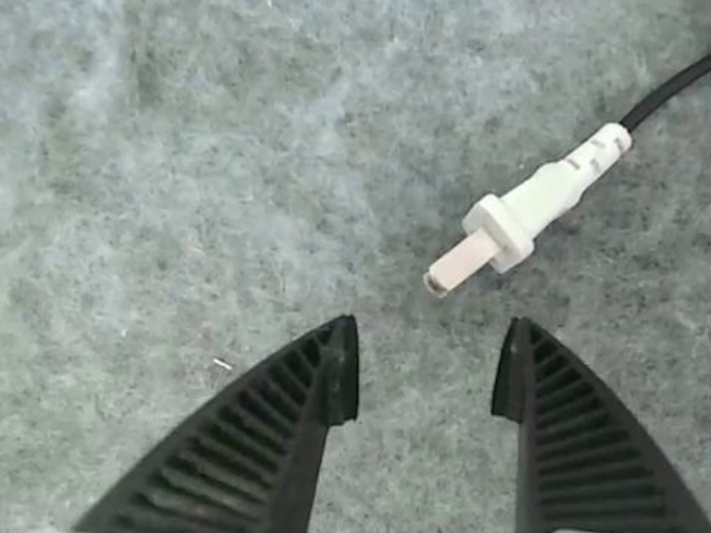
From the lens, pixel (141, 179) is about 6.0in away.
Along the camera's viewing axis, pixel (647, 124) is 5.8in out.
The picture puts pixel (410, 208) at a depth of 6.0in.
Pixel (631, 448) lies at roughly 3.7in from the camera.
Pixel (430, 211) lies at roughly 6.0in from the camera.
The camera is separated from pixel (462, 345) by 6.1in.
Pixel (85, 409) sits 6.2in from the camera.
